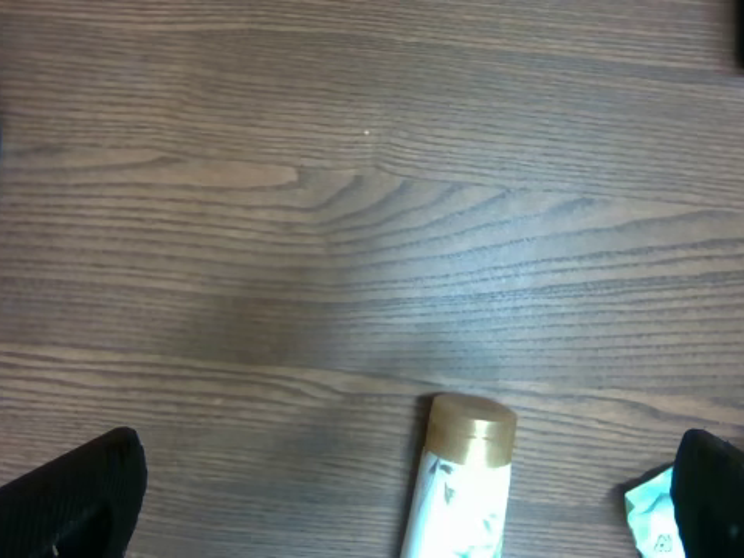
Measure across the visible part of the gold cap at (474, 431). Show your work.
True size ≈ 4.6 cm
Endpoints: (428, 423), (514, 438)
Size in pixels = √((514 − 428)² + (438 − 423)²) = 87 px
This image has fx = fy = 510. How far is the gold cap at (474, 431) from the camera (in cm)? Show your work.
Distance = focal length × true size / size in pixels = 510 × 4.6 / 87 = 27.0 cm
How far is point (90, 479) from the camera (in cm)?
7.8
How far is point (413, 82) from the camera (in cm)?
31.7
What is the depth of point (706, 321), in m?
0.315
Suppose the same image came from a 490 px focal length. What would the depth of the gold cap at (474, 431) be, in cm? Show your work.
Distance = focal length × true size / size in pixels = 490 × 4.6 / 87 = 25.9 cm
